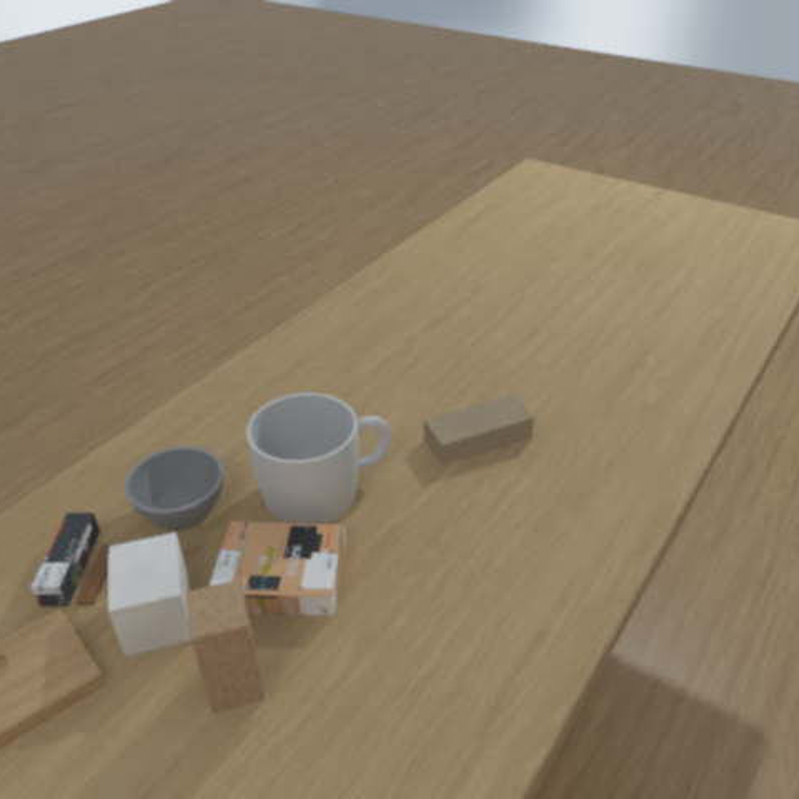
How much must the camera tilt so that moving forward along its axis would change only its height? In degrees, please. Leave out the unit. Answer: 53
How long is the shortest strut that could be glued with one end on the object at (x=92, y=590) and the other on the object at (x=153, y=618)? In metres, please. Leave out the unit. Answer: 0.020
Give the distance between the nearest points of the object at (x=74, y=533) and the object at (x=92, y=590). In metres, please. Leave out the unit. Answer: 0.006
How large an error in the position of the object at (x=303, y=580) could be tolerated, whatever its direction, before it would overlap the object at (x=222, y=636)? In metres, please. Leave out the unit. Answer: 0.036
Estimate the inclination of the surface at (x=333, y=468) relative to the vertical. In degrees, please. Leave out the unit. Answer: 1
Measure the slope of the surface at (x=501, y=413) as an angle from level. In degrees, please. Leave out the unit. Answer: 0
